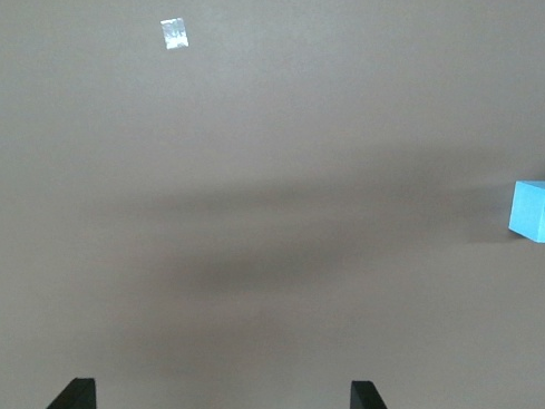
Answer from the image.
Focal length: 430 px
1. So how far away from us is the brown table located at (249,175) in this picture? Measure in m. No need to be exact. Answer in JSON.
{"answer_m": 0.52}
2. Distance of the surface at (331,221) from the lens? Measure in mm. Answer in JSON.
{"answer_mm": 544}
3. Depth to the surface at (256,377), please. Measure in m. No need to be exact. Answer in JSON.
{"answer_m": 0.58}
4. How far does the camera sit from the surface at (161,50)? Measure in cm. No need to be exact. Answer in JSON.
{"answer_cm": 48}
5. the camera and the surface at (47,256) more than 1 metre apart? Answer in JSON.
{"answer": false}
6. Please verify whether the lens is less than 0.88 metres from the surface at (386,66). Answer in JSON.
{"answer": true}
